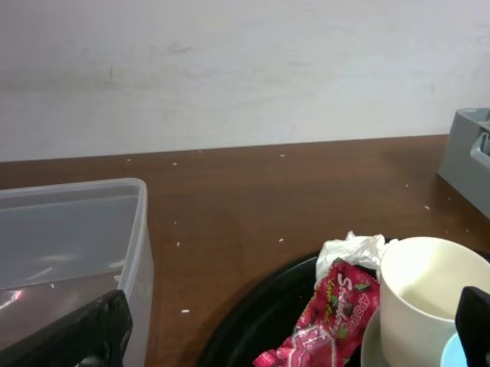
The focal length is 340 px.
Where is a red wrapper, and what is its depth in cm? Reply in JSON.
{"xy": [314, 351], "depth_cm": 25.6}
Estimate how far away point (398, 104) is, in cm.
64.2
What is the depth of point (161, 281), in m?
0.334
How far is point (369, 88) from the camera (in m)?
0.615
